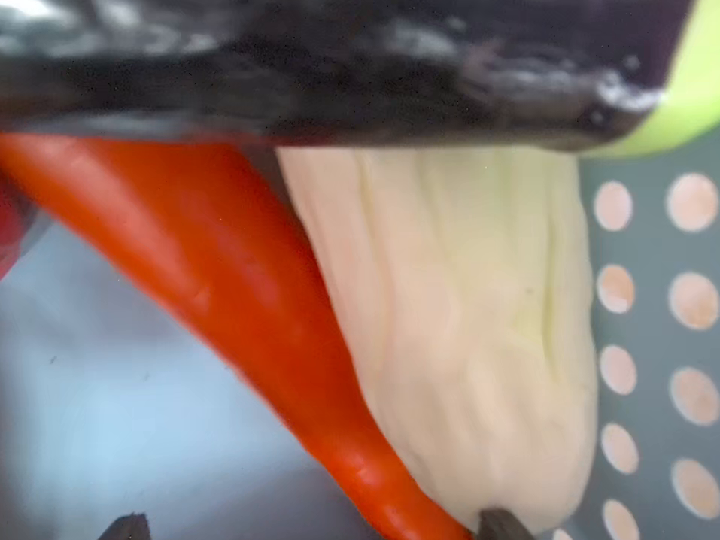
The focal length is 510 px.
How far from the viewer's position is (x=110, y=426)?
129 millimetres

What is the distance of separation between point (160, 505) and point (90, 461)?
0.02 m

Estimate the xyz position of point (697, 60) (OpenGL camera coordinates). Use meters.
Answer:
(0.040, 0.023, -0.064)

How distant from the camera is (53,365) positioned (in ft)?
0.40

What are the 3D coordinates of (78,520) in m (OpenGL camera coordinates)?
(-0.075, -0.062, -0.128)

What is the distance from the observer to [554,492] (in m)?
0.11

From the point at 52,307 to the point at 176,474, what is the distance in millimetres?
53

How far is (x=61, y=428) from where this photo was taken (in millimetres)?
125

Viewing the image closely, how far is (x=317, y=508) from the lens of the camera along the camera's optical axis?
0.15 metres

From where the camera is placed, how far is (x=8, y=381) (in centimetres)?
12.0

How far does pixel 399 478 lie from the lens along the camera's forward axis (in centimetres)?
12.2

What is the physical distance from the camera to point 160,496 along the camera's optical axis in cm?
13.4

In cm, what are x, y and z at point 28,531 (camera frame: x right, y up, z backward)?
(-8.7, -6.4, -12.5)

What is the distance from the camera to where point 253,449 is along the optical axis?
0.14 metres
